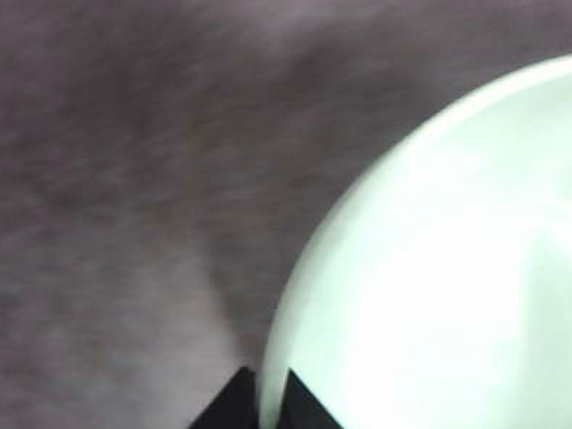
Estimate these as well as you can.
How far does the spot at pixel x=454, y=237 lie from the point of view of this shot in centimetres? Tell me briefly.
16.0 cm.
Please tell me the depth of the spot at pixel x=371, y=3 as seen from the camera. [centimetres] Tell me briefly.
Approximately 17.1 cm.
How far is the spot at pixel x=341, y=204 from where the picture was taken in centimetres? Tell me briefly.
Maybe 10.6 cm.
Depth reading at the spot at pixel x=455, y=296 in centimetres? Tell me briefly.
Roughly 16.2 cm from the viewpoint.
